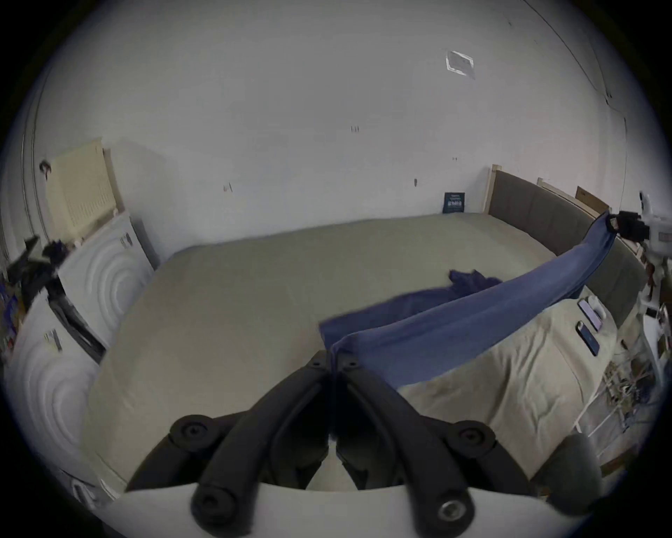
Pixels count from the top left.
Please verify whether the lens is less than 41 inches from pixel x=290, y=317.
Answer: yes
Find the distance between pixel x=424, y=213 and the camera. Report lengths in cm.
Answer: 108.5
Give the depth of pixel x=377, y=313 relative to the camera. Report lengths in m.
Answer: 0.479
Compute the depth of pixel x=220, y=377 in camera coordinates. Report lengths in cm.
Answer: 35.5
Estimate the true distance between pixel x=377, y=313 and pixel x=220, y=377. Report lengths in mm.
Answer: 404
